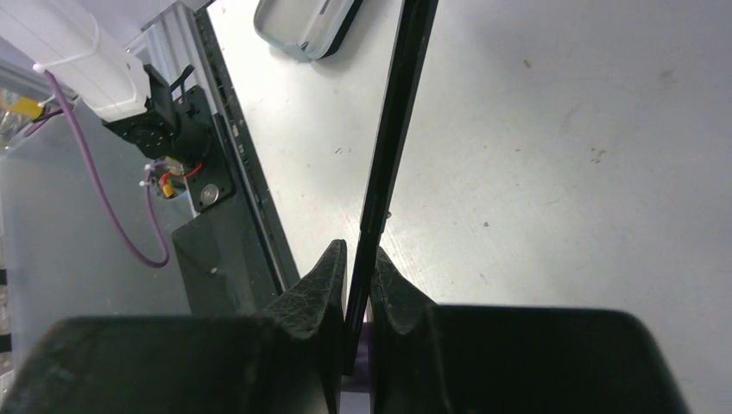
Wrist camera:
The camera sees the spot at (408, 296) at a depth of 9.1 cm.
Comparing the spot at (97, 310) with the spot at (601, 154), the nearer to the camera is the spot at (601, 154).
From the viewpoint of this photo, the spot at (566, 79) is 39.2 cm away.
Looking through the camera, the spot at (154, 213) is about 56.4 cm away.
